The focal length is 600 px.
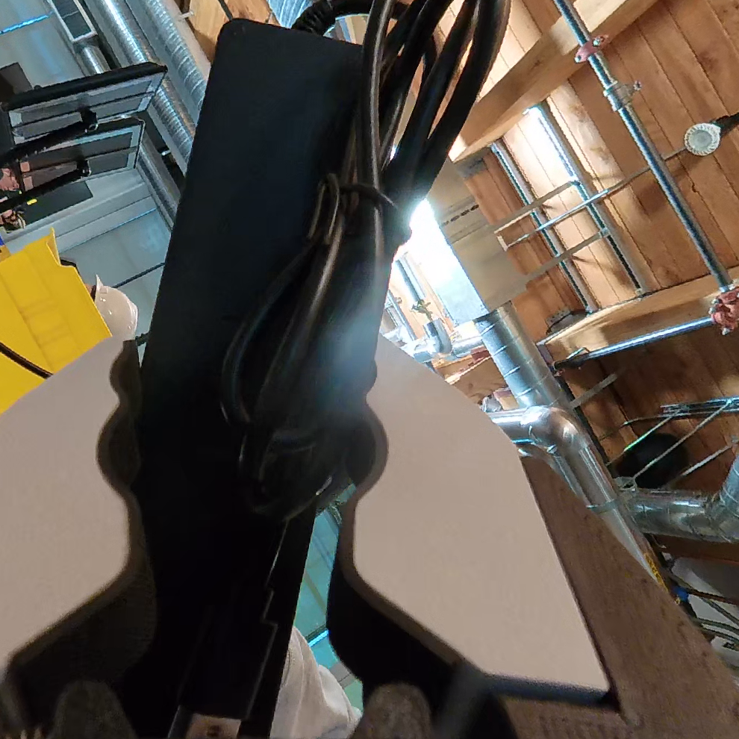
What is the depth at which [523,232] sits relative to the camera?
3771mm

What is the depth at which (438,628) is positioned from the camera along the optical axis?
69 mm

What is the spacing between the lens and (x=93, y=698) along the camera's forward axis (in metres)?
0.054

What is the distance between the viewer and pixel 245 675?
12.1cm

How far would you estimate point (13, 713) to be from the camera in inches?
2.21

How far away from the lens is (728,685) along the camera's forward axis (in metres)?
0.070

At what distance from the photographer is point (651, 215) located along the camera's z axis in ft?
10.587
